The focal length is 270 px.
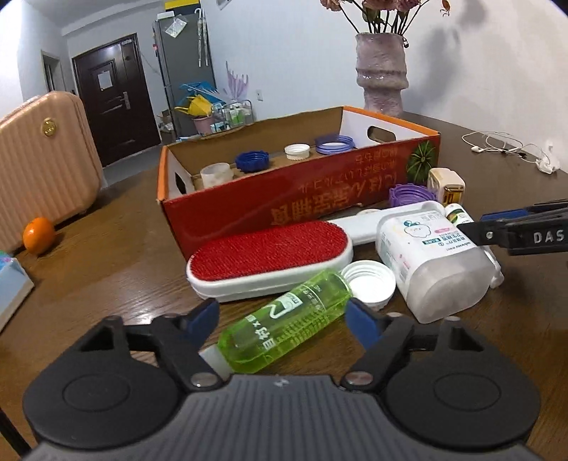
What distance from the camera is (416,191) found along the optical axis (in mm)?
263

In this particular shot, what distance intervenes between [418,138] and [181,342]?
0.303 meters

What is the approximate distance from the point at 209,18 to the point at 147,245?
291.4 cm

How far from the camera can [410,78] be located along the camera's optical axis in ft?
2.205

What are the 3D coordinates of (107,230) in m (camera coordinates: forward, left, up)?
(0.325, 0.254, 0.008)

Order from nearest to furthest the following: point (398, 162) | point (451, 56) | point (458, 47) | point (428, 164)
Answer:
1. point (398, 162)
2. point (428, 164)
3. point (458, 47)
4. point (451, 56)

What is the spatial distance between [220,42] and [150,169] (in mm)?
2284

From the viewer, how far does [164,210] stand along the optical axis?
0.201m

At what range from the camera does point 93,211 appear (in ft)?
1.286

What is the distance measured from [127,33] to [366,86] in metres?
4.642

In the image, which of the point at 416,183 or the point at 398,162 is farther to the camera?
the point at 416,183

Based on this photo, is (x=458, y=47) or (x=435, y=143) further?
(x=458, y=47)

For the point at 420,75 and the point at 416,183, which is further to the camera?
the point at 420,75

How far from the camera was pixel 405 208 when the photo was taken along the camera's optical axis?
22.6 centimetres

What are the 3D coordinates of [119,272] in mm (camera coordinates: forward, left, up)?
(246, 176, -39)

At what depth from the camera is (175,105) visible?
2.503 meters

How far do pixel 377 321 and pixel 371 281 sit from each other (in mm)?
85

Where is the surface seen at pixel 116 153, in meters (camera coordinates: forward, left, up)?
(3.796, 2.888, 1.440)

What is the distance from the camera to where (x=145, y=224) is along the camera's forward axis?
12.67 inches

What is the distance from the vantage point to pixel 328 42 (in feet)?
3.061

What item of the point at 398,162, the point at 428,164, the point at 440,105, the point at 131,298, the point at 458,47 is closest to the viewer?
the point at 131,298

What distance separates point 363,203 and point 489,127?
1.900 feet

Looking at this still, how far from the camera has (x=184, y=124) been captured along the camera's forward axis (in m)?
2.669
